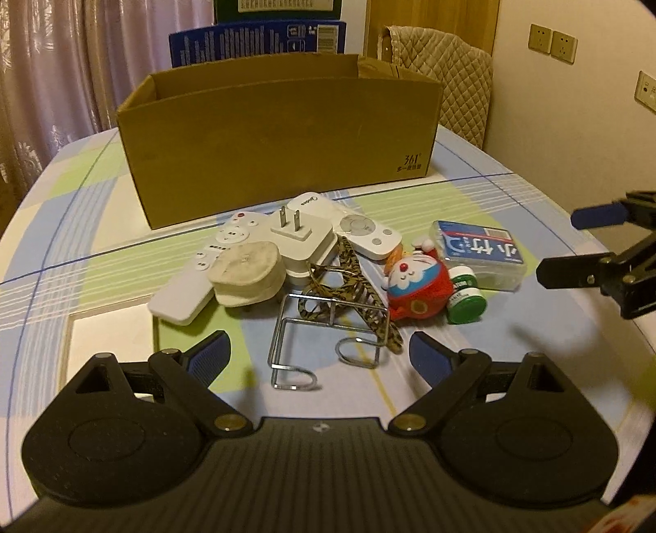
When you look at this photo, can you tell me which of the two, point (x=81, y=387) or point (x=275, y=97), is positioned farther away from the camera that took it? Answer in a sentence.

Of point (x=81, y=387) and point (x=275, y=97), the more remote from the camera is point (x=275, y=97).

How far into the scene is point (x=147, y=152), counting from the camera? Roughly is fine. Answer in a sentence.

Point (x=147, y=152) lies at roughly 225mm from the camera.

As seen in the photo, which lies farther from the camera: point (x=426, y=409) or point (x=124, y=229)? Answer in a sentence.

Between point (x=124, y=229) and point (x=426, y=409), the one that lies farther from the camera is point (x=124, y=229).

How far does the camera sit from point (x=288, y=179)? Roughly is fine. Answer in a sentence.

The distance between the camera and point (x=288, y=179) comes out to 305mm.

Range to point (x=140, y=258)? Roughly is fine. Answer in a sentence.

The estimated depth of point (x=140, y=258) from the camera is 255mm.

